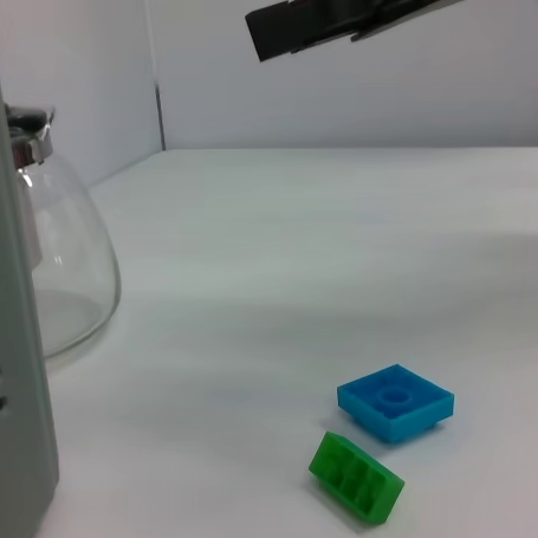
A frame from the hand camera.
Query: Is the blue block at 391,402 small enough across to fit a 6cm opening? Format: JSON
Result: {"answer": true}
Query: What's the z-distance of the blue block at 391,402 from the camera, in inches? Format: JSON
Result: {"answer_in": 11.0}
